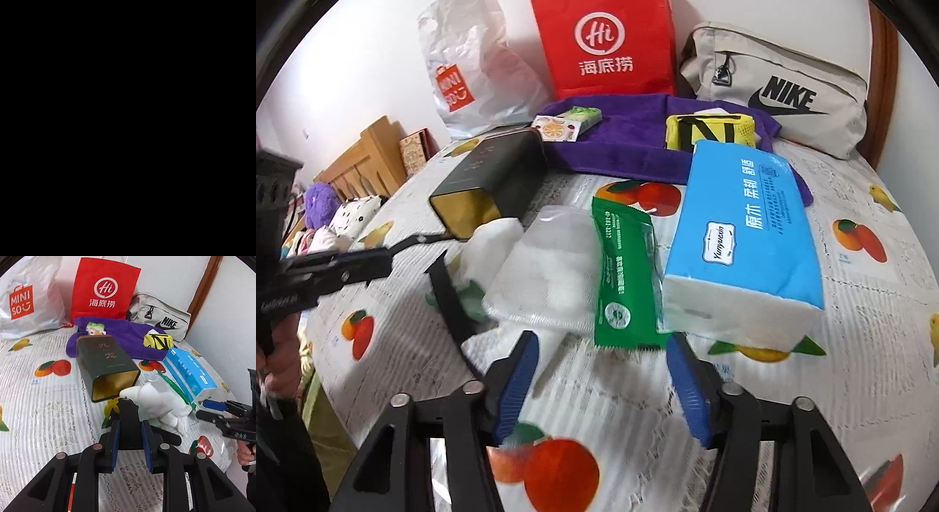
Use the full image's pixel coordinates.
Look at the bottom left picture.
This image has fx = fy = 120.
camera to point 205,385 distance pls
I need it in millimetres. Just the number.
238
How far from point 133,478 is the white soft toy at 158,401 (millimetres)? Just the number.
119
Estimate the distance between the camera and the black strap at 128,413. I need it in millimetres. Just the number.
128
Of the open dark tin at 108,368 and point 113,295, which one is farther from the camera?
point 113,295
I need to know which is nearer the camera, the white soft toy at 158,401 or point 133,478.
point 133,478
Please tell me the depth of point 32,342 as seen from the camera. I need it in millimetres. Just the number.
257
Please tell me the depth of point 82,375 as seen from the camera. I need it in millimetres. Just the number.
213
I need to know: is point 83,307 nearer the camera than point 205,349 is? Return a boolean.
True
